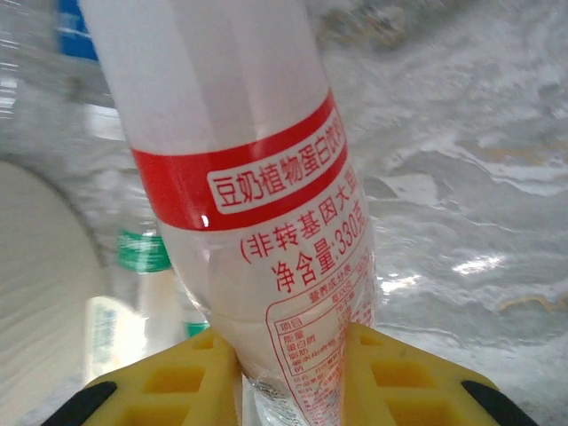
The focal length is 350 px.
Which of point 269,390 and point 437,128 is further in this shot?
point 437,128

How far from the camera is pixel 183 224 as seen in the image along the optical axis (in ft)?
0.233

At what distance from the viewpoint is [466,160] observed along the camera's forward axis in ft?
0.686

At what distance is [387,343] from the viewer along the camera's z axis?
0.257 feet

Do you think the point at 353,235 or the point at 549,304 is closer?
the point at 353,235

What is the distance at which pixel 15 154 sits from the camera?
300mm

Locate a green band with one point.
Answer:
(142, 253)

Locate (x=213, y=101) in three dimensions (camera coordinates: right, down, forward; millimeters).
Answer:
(-13, -20, 60)

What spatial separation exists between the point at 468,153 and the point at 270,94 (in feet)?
0.606

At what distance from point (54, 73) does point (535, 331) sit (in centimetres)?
39.5

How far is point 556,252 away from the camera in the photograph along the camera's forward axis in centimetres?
20.9

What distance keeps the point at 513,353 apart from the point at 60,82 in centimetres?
38.7

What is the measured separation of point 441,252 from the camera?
227 millimetres

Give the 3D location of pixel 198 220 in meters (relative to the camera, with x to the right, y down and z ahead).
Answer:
(-0.017, 0.001, 0.069)

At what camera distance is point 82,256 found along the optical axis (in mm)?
282

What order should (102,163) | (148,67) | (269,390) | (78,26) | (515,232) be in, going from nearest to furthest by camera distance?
(148,67) < (269,390) < (78,26) < (515,232) < (102,163)

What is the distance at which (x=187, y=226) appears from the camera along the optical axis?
7.1 centimetres

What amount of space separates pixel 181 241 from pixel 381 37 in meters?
0.188
